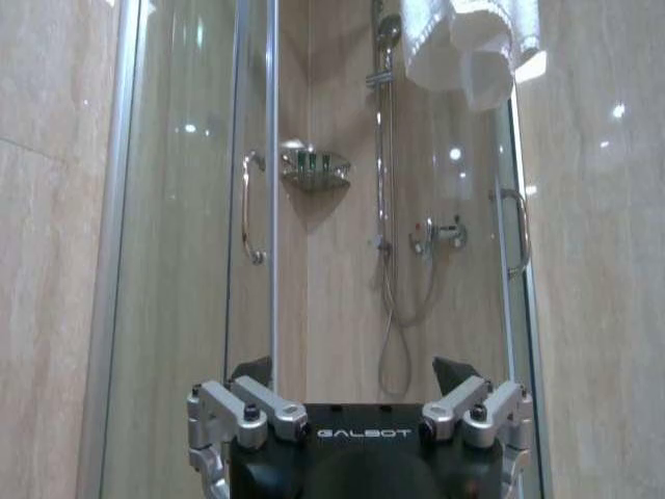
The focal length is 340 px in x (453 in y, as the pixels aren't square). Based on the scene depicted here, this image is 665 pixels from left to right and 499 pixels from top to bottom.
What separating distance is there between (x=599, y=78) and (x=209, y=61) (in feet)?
3.876

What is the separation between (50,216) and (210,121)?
36.6cm

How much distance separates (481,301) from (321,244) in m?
0.689

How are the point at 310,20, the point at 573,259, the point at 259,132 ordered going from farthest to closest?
the point at 310,20
the point at 573,259
the point at 259,132

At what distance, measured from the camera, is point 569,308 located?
1.029 m

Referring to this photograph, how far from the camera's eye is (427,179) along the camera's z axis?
1303mm

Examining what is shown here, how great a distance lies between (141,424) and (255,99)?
1.728 feet

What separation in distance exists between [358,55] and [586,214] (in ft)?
3.316

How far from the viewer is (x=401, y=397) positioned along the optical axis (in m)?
1.244

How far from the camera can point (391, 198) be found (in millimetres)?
1375

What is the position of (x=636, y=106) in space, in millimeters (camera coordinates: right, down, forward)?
(922, -337, 1022)

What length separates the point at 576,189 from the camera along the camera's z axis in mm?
1066

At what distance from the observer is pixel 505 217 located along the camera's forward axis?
0.772 meters

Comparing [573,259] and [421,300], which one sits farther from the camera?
[421,300]

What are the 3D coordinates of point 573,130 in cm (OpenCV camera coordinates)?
(78.0, -30.2, 109.2)

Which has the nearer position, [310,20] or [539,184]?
[539,184]

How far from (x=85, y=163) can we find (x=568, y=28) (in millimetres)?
1474

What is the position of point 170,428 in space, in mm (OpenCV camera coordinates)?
(-302, 242, 619)

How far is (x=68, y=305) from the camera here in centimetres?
71.0

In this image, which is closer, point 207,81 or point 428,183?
point 207,81

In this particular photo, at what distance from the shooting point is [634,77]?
1034mm

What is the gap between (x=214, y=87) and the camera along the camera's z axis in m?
0.699

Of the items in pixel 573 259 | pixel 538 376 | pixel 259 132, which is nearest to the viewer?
pixel 259 132
